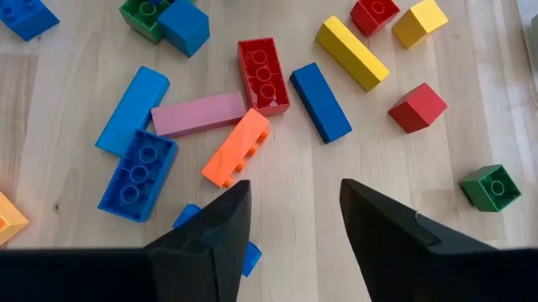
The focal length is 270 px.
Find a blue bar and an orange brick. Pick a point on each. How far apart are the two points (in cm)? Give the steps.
Blue bar: pixel (320, 101), depth: about 24.3 cm
Orange brick: pixel (237, 147), depth: about 20.6 cm
Difference across the image: about 8.1 cm
Depth difference = 24.3 - 20.6 = 3.7 cm
Straight-line distance = sqrt(difference across the image^2 + depth difference^2) = sqrt(8.1^2 + 3.7^2) = 8.9 cm
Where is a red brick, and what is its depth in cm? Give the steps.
Pixel: (262, 75)
Edges: (242, 81), (282, 72)
Size in pixels = sqrt((282 - 242)^2 + (81 - 72)^2) = 41 px
Actual size: about 3.5 cm
Distance = focal length * actual size / size in pixels = 270 * 3.5 / 41 = 23.0 cm
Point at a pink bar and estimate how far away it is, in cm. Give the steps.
Pixel: (200, 113)
Edges: (153, 124), (245, 106)
Size in pixels = sqrt((245 - 153)^2 + (124 - 106)^2) = 94 px
Actual size: about 7.5 cm
Distance = focal length * actual size / size in pixels = 270 * 7.5 / 94 = 21.5 cm
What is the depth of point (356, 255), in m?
0.092
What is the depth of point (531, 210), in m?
0.268
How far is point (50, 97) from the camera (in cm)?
22.3
